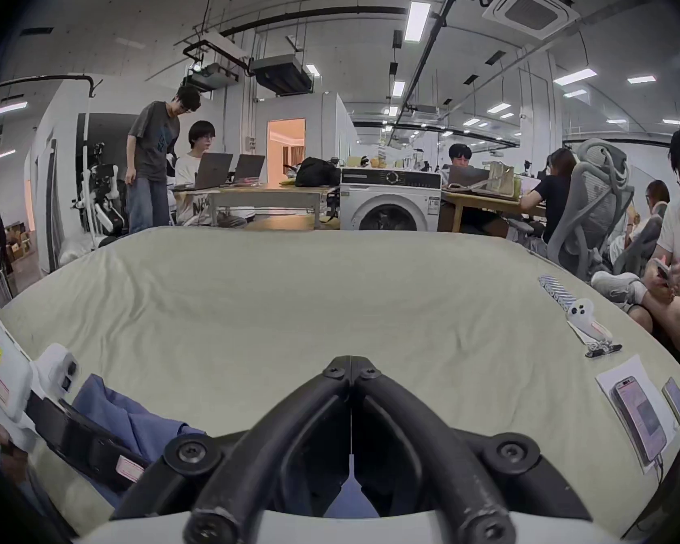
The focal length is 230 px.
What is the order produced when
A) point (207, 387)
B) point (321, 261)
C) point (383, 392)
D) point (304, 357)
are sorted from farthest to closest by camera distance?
point (321, 261) > point (304, 357) > point (207, 387) > point (383, 392)

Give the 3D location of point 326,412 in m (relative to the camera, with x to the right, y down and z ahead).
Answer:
(-0.005, 0.051, 0.073)

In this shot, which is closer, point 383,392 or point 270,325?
point 383,392

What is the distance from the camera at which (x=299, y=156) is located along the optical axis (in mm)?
5941

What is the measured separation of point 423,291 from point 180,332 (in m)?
0.475

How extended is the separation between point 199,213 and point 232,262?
134.2 centimetres

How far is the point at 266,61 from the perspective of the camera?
3451 mm

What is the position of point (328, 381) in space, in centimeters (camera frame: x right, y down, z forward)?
(-0.5, 4.4, 8.7)

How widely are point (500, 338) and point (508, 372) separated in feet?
0.260

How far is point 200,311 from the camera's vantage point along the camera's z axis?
0.386 metres

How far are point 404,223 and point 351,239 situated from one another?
1.943 ft

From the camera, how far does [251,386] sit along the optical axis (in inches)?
9.83

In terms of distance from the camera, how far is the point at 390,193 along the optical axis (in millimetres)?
1226

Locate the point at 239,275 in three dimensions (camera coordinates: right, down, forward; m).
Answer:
(-0.248, 0.012, 0.533)

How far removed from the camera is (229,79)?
12.786ft

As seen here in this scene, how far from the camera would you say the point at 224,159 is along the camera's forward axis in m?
1.261

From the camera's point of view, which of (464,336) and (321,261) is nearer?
(464,336)

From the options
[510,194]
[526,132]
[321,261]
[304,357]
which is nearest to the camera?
[304,357]

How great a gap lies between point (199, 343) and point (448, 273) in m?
0.571

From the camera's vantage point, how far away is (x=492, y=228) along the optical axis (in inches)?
57.07

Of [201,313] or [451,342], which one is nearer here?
[451,342]

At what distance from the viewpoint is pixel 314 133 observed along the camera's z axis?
5374 millimetres

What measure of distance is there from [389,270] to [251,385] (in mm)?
422
